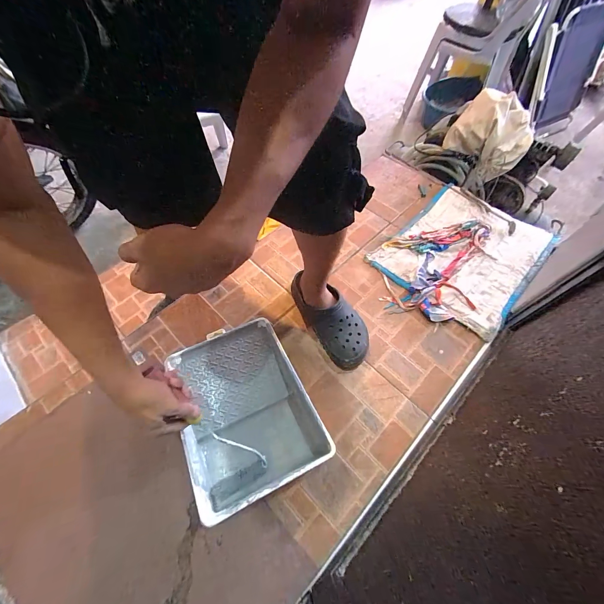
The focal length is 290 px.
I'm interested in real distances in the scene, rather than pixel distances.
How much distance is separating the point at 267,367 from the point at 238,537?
1.003 ft

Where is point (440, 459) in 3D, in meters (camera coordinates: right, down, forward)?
(0.245, 0.279, 0.520)

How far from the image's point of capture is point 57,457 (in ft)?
1.909

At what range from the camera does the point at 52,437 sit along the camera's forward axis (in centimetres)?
60.1

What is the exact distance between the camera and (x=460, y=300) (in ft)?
2.514

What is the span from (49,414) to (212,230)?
0.669 metres

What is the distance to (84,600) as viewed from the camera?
474mm

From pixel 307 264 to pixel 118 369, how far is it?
16.87 inches

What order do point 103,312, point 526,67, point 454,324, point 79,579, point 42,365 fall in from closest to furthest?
1. point 103,312
2. point 79,579
3. point 454,324
4. point 42,365
5. point 526,67

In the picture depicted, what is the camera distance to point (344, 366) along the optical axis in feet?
2.155

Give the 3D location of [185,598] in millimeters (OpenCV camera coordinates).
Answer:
(-192, 487, 484)

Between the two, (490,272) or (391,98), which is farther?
(391,98)

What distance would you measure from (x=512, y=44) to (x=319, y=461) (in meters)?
2.135

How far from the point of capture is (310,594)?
1.590ft

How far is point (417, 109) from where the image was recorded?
1937 mm

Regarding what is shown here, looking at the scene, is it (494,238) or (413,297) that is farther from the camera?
(494,238)

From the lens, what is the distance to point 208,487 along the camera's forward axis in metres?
0.549

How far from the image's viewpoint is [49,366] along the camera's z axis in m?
0.932

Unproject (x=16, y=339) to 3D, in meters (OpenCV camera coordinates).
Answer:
(-0.934, 0.121, 0.962)

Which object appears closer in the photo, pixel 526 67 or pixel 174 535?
pixel 174 535

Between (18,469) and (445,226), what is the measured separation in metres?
1.178

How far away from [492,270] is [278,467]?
2.481 ft

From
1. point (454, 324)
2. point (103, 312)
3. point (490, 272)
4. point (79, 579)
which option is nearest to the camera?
point (103, 312)
